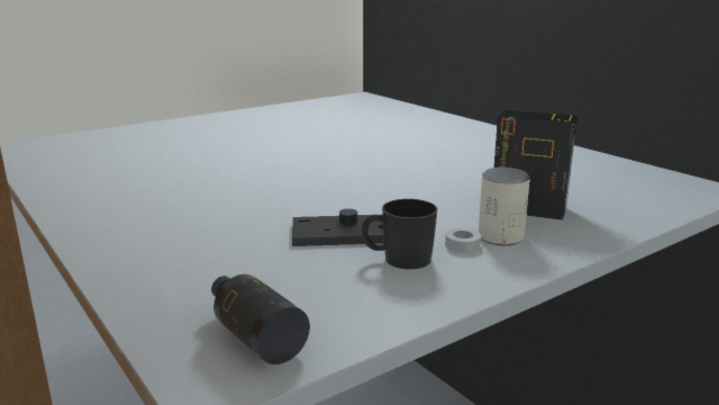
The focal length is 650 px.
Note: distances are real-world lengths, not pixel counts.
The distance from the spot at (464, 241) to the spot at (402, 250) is 5 inches.
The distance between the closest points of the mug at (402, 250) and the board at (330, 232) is 1 inch.
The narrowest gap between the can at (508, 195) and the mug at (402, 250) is 4 inches.
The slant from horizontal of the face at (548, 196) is 90°.
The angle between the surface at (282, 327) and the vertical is 0°.
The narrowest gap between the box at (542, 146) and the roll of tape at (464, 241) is 6 inches.
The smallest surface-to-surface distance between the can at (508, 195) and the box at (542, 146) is 3 inches.
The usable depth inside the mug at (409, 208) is 3 inches.
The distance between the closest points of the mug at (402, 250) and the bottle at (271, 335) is 8 inches.
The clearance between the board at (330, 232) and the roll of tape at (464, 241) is 3 inches.
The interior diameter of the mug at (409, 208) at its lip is 3 inches.
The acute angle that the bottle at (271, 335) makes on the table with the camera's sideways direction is 51°.
